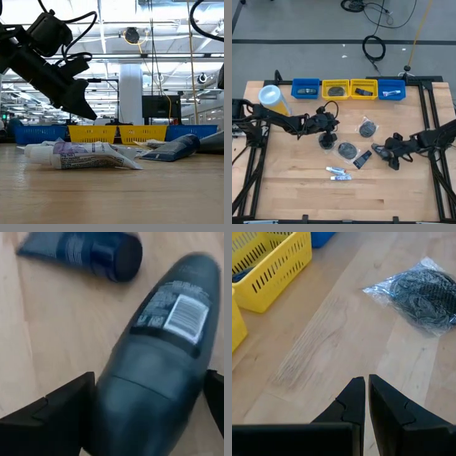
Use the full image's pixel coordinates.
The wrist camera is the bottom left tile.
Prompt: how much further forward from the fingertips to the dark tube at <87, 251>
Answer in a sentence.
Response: The approach depth from the fingertips to the dark tube at <87, 251> is about 3.5 cm.

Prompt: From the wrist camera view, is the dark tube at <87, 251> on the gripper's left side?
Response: yep

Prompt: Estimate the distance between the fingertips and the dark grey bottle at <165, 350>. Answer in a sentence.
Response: Distance from the claw tips to the dark grey bottle at <165, 350> is estimated at 2.9 cm.

